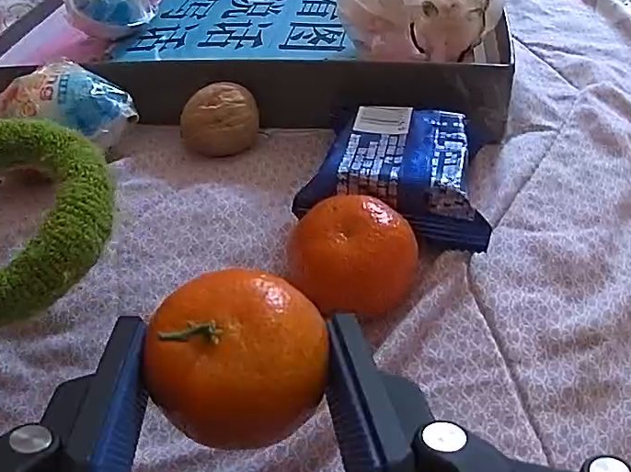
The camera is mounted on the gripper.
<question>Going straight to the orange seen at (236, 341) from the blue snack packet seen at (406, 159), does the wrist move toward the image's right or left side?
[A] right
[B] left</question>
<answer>[B]</answer>
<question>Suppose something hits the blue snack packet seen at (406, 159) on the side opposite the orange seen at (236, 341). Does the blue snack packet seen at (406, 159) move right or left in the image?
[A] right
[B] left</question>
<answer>[B]</answer>
